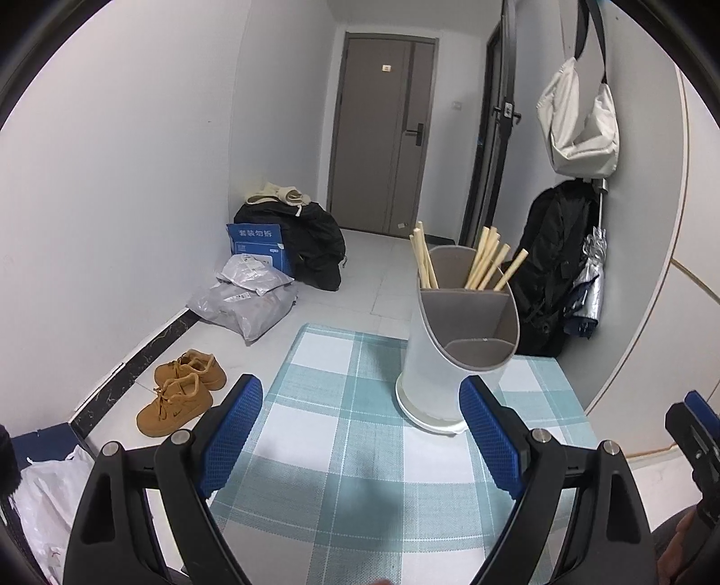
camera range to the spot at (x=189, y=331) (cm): 98.9
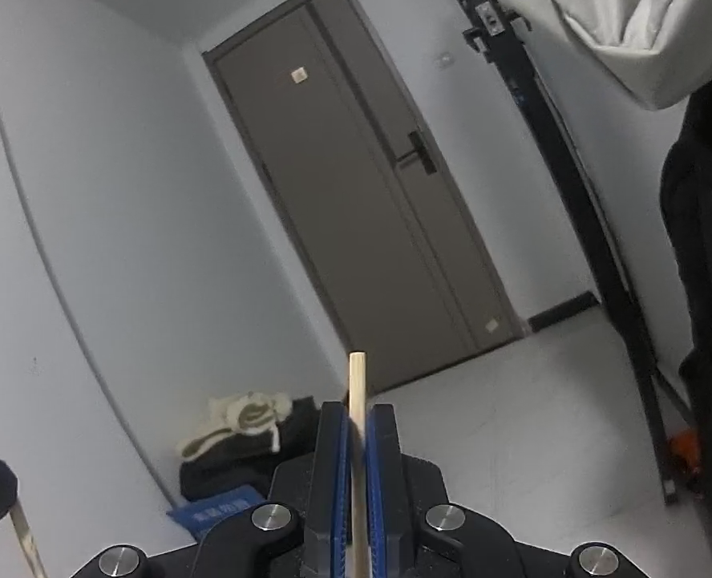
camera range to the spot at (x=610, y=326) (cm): 178.9
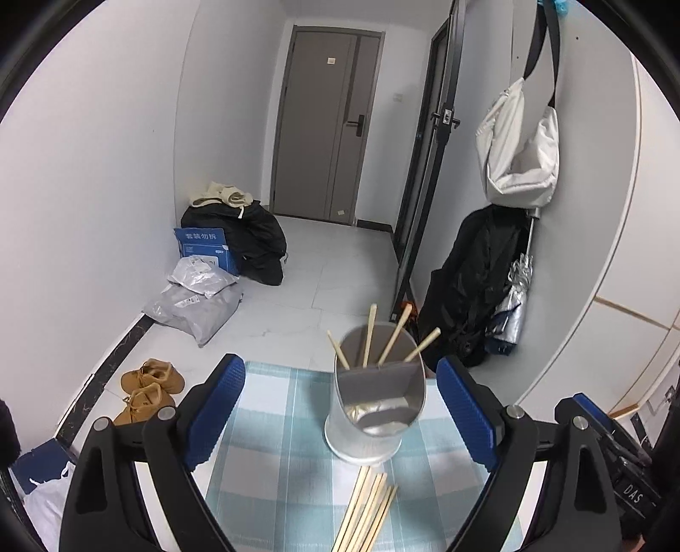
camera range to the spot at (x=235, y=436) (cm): 31.0
